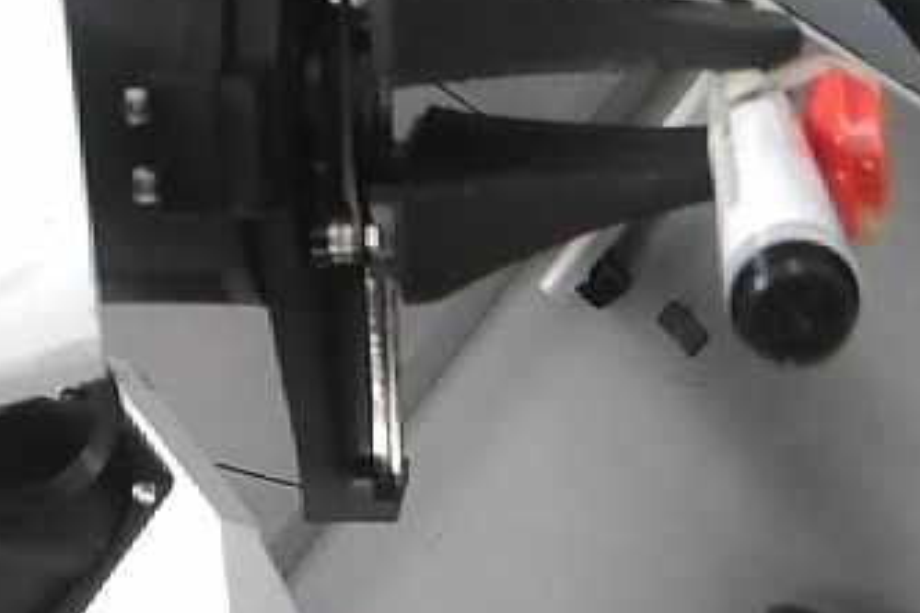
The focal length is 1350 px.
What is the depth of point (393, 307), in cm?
25.1
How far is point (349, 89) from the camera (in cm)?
23.0
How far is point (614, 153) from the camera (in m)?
0.242
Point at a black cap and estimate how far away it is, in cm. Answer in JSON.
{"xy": [794, 294], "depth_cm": 15.2}
